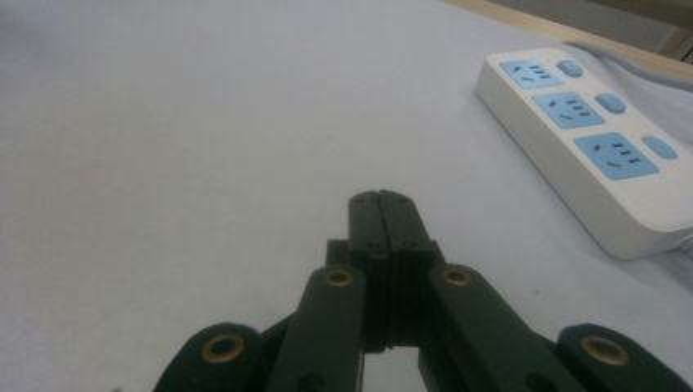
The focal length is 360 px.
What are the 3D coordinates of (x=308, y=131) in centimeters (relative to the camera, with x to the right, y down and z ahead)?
(-2.6, -4.3, 24.0)

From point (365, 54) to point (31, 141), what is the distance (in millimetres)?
247

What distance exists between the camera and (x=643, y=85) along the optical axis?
0.983ft

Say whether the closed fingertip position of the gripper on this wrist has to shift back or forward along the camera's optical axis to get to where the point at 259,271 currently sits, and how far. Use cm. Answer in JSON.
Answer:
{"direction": "forward", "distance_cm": 6.1}

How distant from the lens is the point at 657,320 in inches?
6.64

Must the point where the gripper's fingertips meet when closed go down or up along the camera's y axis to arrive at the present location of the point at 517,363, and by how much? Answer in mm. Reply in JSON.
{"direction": "down", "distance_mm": 17}

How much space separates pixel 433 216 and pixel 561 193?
3.16 inches

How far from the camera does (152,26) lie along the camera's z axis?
32.1 centimetres

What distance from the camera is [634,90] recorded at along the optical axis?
0.965 feet

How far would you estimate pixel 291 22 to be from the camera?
33.9 cm

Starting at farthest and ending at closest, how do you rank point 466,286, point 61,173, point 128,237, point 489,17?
point 489,17 > point 61,173 > point 128,237 > point 466,286

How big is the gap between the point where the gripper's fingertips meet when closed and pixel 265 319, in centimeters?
8.1

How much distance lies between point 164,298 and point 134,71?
0.660ft

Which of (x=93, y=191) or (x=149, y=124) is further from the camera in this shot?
(x=149, y=124)

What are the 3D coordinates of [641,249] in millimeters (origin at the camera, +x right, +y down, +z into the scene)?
(148, 27, 176)

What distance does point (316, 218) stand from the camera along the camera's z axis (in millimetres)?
196

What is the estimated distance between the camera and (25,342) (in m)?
0.15

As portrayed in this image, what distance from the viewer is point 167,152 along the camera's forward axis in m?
0.22

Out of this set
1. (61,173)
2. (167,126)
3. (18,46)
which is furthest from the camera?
(18,46)

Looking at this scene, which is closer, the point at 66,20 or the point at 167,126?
the point at 167,126

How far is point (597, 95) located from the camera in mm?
235

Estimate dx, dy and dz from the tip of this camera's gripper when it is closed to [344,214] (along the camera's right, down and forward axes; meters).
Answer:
(-0.010, 0.004, 0.086)

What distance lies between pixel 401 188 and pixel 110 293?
15.8cm

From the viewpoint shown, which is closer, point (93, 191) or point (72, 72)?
point (93, 191)

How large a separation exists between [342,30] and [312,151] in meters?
0.17

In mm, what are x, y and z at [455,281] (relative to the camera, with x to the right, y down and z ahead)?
(22, 17, 70)

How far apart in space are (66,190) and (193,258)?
0.302ft
